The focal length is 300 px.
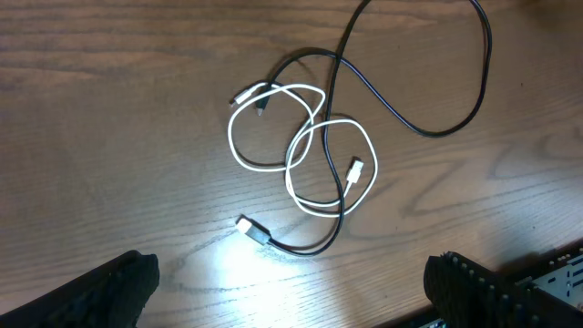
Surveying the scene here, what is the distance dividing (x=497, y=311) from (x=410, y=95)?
0.327 metres

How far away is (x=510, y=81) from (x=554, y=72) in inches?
3.20

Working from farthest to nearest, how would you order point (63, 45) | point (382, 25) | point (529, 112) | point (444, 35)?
point (529, 112) > point (444, 35) > point (382, 25) > point (63, 45)

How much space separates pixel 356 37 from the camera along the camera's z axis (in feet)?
1.079

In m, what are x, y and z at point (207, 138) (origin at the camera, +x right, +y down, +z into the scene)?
(-0.088, -0.027, 0.302)

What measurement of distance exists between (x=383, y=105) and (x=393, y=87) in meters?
0.025

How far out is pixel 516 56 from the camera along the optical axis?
395mm

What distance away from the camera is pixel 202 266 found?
1.057 ft

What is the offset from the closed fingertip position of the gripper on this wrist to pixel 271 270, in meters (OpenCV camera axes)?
(-0.025, 0.090, 0.251)

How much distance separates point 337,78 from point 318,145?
0.077 metres

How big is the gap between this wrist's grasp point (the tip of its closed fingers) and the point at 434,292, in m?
0.051

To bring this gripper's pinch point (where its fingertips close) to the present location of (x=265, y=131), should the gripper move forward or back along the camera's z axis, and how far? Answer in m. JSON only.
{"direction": "forward", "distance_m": 0.222}

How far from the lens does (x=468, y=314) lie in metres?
0.081

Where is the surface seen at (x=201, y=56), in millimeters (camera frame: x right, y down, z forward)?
(-90, -106, 288)

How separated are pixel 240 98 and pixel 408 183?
23.5 centimetres

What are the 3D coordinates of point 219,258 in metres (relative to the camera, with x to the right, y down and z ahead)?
(-0.083, 0.103, 0.326)

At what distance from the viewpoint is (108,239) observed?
0.955ft

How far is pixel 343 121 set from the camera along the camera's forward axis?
337 millimetres

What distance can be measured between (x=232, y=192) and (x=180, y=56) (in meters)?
0.145

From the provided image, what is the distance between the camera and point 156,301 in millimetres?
314

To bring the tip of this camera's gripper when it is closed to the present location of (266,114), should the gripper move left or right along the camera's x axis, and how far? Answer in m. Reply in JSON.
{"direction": "left", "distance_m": 0.028}

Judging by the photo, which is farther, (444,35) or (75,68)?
(444,35)

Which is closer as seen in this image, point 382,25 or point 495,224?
point 382,25

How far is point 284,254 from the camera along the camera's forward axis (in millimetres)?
348

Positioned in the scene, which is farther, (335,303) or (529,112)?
(529,112)

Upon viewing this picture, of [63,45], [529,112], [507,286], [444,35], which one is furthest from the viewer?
[529,112]

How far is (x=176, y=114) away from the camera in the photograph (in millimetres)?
290
